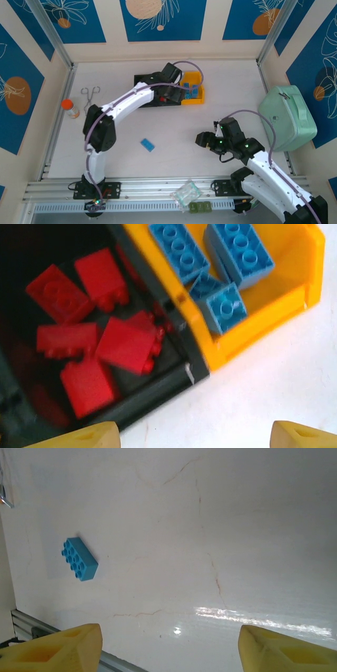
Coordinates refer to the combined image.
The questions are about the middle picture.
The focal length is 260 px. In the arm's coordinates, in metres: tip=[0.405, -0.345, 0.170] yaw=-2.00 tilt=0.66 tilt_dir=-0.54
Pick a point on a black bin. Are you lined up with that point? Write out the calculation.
Black bin: pixel (151, 402)
Spot straight below the gripper: (181, 409)
Gap right in the picture ≈ -0.024 m
Gap up in the picture ≈ 0.008 m
Picture right, in the arm's axes = (cos(yaw), sin(yaw)) = (cos(-2.00), sin(-2.00)) = (-0.416, -0.909)
Picture up, in the arm's axes = (-sin(yaw), cos(yaw)) = (0.909, -0.416)
Move = gap right × picture right + gap up × picture up = -0.024 × (-0.416, -0.909) + 0.008 × (0.909, -0.416) = (0.017, 0.018) m
New position = tip + move = (0.405, -0.345) + (0.017, 0.018) = (0.422, -0.327) m
Distance to move = √(0.017² + 0.018²) = 0.025 m
Lined up (within 0.02 m)? 0.025 ≥ 0.02, so no
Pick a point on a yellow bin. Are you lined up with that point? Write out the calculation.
Yellow bin: pixel (314, 248)
Spot straight below the gripper: (181, 409)
Gap right in the picture ≈ 0.099 m
Gap up in the picture ≈ 0.121 m
Picture right, in the arm's axes = (cos(yaw), sin(yaw)) = (cos(-2.00), sin(-2.00)) = (-0.416, -0.909)
Picture up, in the arm's axes = (-sin(yaw), cos(yaw)) = (0.909, -0.416)
Move = gap right × picture right + gap up × picture up = 0.099 × (-0.416, -0.909) + 0.121 × (0.909, -0.416) = (0.069, -0.140) m
New position = tip + move = (0.405, -0.345) + (0.069, -0.140) = (0.474, -0.485) m
Distance to move = √(0.069² + (-0.140)²) = 0.156 m
Lined up (within 0.02 m)? 0.156 ≥ 0.02, so no
